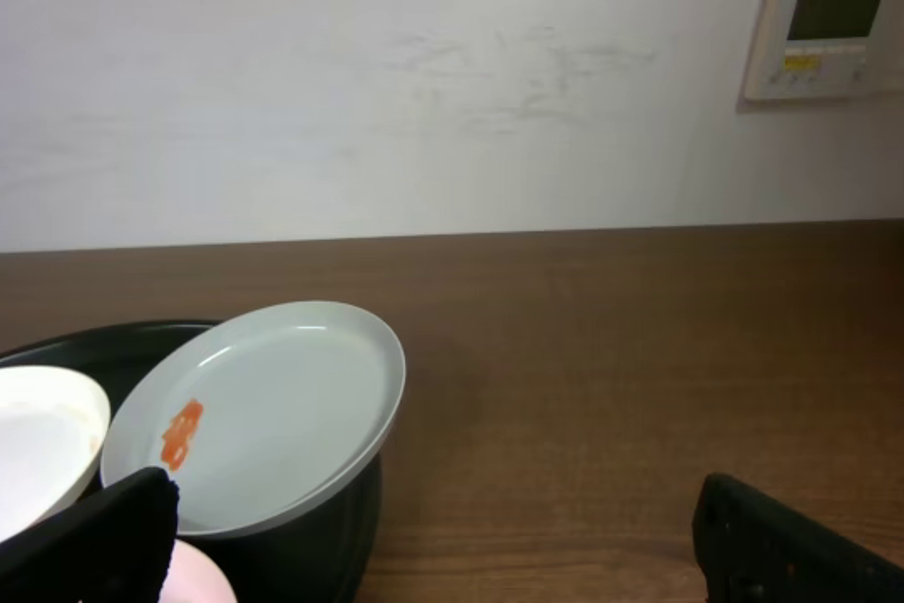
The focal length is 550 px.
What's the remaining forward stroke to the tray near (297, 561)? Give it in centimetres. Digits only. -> 11.9
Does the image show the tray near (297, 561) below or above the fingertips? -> Below.
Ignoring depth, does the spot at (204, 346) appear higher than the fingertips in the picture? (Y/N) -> Y.
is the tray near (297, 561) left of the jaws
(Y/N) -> Y.
